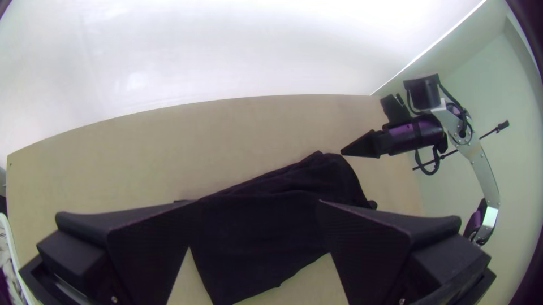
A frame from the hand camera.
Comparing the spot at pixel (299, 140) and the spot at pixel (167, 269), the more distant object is the spot at pixel (299, 140).
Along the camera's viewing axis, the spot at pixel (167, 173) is 11.5 in out.
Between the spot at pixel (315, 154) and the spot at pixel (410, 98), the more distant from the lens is the spot at pixel (315, 154).
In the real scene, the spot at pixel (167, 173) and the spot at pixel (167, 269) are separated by 9.8 in, point to point.
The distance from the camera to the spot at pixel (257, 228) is 12.0 in.
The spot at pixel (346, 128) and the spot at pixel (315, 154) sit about 6.6 in from each other.
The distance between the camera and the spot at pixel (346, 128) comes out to 19.4 in.
